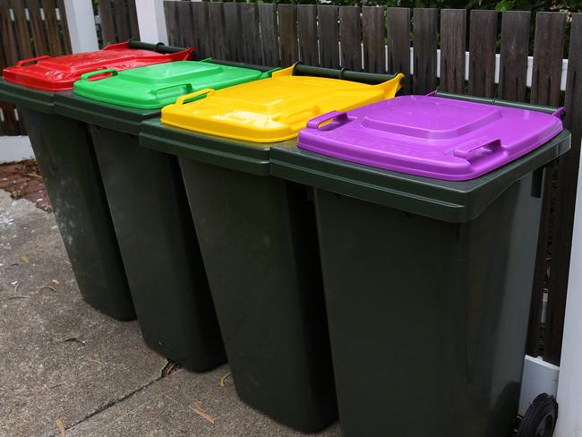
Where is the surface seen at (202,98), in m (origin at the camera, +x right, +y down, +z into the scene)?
(-0.36, -0.49, 2.71)

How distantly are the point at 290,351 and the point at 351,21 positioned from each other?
1.47 m

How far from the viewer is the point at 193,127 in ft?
8.06

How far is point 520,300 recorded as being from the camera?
239 centimetres

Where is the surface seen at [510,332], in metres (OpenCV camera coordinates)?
(0.78, 0.41, 2.37)

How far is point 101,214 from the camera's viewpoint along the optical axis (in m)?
3.39

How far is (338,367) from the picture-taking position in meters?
2.43

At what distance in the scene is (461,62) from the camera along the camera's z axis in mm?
2650

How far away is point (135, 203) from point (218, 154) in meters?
0.82

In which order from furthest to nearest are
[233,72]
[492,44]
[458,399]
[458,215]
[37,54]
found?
[37,54]
[233,72]
[492,44]
[458,399]
[458,215]

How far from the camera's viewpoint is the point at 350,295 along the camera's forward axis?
87.4 inches

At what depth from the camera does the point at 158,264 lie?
3053mm

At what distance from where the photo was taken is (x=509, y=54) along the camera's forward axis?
8.22 feet

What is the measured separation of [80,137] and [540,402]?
2.33m

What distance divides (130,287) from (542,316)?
6.39 ft

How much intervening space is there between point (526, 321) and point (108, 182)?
6.29 ft

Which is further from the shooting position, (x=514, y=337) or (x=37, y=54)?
(x=37, y=54)

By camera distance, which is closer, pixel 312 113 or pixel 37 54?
pixel 312 113

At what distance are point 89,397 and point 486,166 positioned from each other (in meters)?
2.16

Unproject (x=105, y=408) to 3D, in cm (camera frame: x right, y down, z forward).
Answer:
(-84, 86, 301)

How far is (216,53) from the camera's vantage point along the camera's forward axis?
12.1ft

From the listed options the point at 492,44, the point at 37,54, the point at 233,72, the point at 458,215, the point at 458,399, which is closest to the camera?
the point at 458,215

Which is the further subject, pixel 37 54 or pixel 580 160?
pixel 37 54
